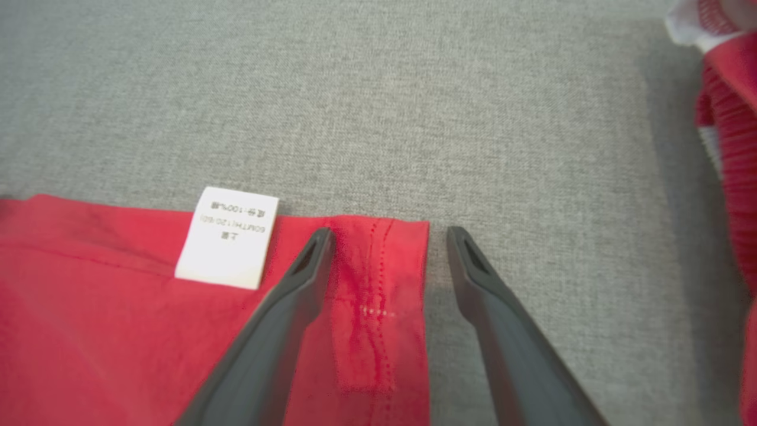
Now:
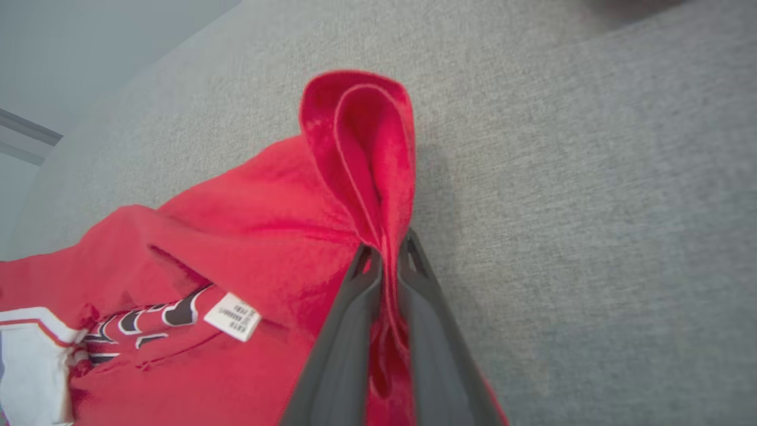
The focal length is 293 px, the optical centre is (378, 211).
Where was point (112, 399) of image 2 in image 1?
out of view
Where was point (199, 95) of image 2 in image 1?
[54, 123]
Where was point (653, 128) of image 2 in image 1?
out of view
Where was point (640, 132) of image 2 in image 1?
out of view
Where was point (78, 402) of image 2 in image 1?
out of view
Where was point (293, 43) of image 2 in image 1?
[239, 130]
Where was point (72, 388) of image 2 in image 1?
out of view
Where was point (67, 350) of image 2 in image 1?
out of view
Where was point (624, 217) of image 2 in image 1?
out of view
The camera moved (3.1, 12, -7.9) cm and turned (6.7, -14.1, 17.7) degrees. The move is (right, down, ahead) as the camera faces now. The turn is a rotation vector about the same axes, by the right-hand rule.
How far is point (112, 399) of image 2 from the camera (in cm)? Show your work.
In image 1: out of view, so can't triangulate
Depth ≈ 16.8 cm
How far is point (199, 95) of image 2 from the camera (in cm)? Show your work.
In image 1: (54, 123)
Lens distortion: too large to triangulate
Depth ≈ 25.0 cm
